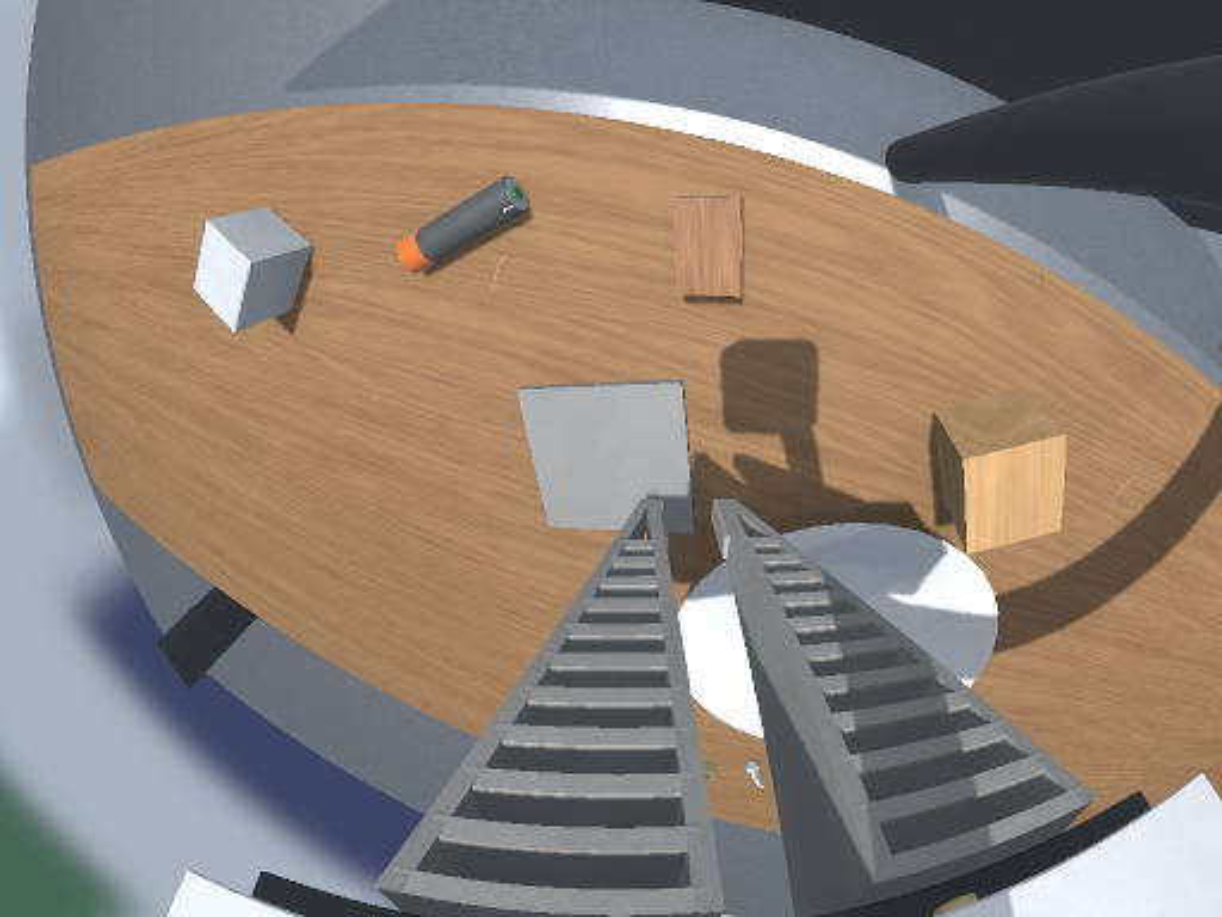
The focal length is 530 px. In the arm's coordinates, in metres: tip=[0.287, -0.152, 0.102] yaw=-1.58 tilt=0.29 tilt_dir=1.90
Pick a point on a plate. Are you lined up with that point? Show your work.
Plate: pixel (879, 574)
Where the gripper would land: (724, 370)
Offset right in the image: about 0.095 m
Offset up in the image: about -0.097 m
Image right, in the arm's axes = (cos(yaw), sin(yaw)) = (cos(-1.58), sin(-1.58)) = (-0.009, -1.000)
Image up, in the arm's axes = (-sin(yaw), cos(yaw)) = (1.000, -0.009)
Move = offset right * image right + offset up * image up = 0.095 * (-0.009, -1.000) + (-0.097) * (1.000, -0.009) = (-0.098, -0.094) m
Target = tip + move = (0.287, -0.152) + (-0.098, -0.094) = (0.189, -0.246) m
Distance to move = sqrt((-0.098)^2 + (-0.094)^2) = 0.136 m
Lined up (within 0.02 m)? 0.136 >= 0.02, so no
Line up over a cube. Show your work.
Cube: pixel (1001, 469)
Where the gripper would land: (724, 370)
Offset right in the image: about 0.115 m
Offset up in the image: about -0.007 m
Image right, in the arm's axes = (cos(yaw), sin(yaw)) = (cos(-1.58), sin(-1.58)) = (-0.009, -1.000)
Image up, in the arm's axes = (-sin(yaw), cos(yaw)) = (1.000, -0.009)
Move = offset right * image right + offset up * image up = 0.115 * (-0.009, -1.000) + (-0.007) * (1.000, -0.009) = (-0.008, -0.115) m
Target = tip + move = (0.287, -0.152) + (-0.008, -0.115) = (0.279, -0.267) m
Distance to move = sqrt((-0.008)^2 + (-0.115)^2) = 0.115 m
Lined up already (within 0.02 m)? 0.115 >= 0.02, so no
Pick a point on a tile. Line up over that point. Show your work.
Tile: pixel (609, 452)
Where the gripper would land: (724, 370)
Offset right in the image: about -0.052 m
Offset up in the image: about -0.046 m
Image right, in the arm's axes = (cos(yaw), sin(yaw)) = (cos(-1.58), sin(-1.58)) = (-0.009, -1.000)
Image up, in the arm's axes = (-sin(yaw), cos(yaw)) = (1.000, -0.009)
Move = offset right * image right + offset up * image up = -0.052 * (-0.009, -1.000) + (-0.046) * (1.000, -0.009) = (-0.046, 0.052) m
Target = tip + move = (0.287, -0.152) + (-0.046, 0.052) = (0.241, -0.100) m
Distance to move = sqrt((-0.046)^2 + 0.052^2) = 0.069 m
Lined up already (within 0.02 m)? 0.069 >= 0.02, so no
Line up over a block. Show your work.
Block: pixel (710, 244)
Where the gripper would land: (724, 370)
Offset right in the image: about -0.008 m
Offset up in the image: about 0.056 m
Image right, in the arm's axes = (cos(yaw), sin(yaw)) = (cos(-1.58), sin(-1.58)) = (-0.009, -1.000)
Image up, in the arm's axes = (-sin(yaw), cos(yaw)) = (1.000, -0.009)
Move = offset right * image right + offset up * image up = -0.008 * (-0.009, -1.000) + 0.056 * (1.000, -0.009) = (0.056, 0.007) m
Target = tip + move = (0.287, -0.152) + (0.056, 0.007) = (0.343, -0.145) m
Distance to move = sqrt(0.056^2 + 0.007^2) = 0.056 m
Lined up already (within 0.02 m)? 0.056 >= 0.02, so no
